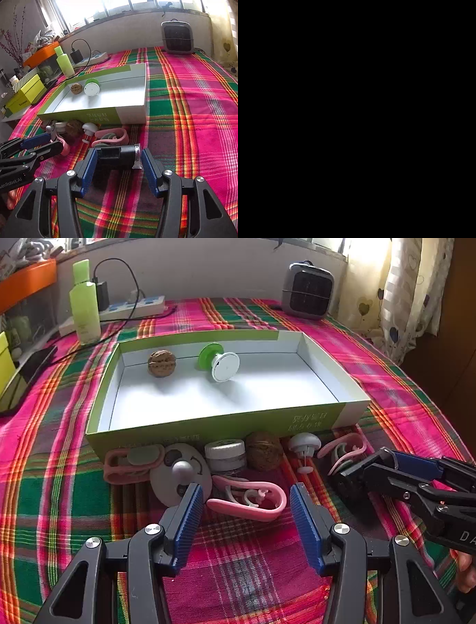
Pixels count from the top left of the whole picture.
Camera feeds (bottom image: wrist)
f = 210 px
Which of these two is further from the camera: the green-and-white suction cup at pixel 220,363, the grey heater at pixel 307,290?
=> the grey heater
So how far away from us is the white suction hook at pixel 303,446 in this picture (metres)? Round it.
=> 0.15 m
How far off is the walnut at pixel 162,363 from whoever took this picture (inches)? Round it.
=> 8 in
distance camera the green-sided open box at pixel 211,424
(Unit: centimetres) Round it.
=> 14 cm
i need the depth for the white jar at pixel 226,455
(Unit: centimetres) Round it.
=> 13 cm
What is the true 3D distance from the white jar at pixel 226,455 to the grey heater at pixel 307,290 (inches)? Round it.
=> 17 in
